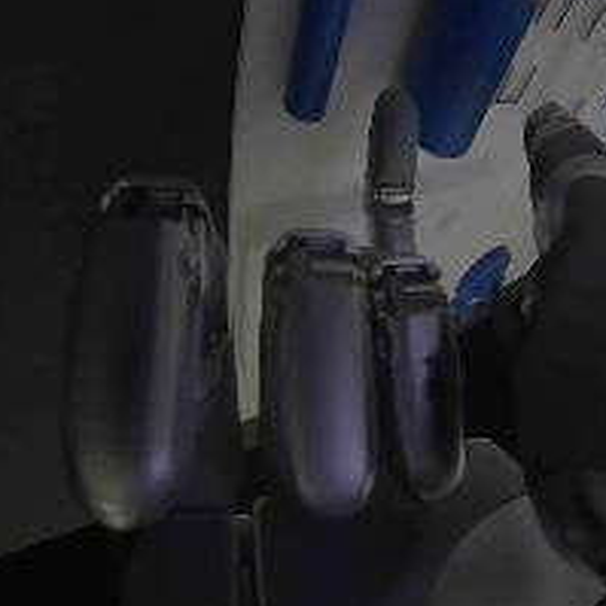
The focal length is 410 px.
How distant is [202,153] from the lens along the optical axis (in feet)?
0.464

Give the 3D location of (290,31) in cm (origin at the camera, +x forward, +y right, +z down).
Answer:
(11.6, -0.7, -6.5)

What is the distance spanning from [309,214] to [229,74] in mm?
74

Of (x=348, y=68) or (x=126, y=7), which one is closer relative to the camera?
(x=126, y=7)

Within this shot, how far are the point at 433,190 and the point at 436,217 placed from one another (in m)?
0.027

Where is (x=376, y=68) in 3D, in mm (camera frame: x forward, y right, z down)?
(137, 24, -68)

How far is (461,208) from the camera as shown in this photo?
0.243 meters

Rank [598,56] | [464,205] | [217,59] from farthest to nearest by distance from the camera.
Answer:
1. [464,205]
2. [598,56]
3. [217,59]

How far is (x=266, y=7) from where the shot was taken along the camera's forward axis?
0.107 m

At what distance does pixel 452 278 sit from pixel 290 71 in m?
0.243

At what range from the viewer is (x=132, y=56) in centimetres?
10.8

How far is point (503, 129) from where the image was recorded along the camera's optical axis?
195mm

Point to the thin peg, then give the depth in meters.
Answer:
(324, 16), 0.103 meters

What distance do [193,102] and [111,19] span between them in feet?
0.113

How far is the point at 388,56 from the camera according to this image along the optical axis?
0.440 feet

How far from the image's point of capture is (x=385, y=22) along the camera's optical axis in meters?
0.123

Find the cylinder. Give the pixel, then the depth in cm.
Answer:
(470, 38), 10.7 cm

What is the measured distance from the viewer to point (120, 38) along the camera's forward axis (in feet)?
0.336

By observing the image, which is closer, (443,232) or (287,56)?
(287,56)
